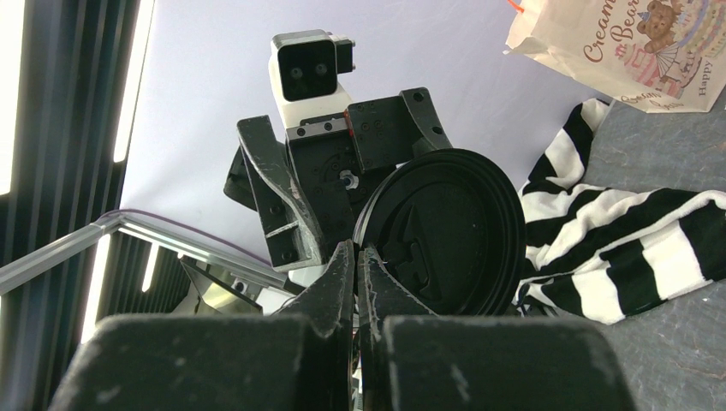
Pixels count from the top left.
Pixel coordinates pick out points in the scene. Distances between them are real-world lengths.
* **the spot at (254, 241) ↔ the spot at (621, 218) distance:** 757 millimeters
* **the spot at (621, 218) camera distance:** 541 millimeters
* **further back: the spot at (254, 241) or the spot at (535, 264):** the spot at (254, 241)
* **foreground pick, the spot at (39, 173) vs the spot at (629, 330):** the spot at (629, 330)
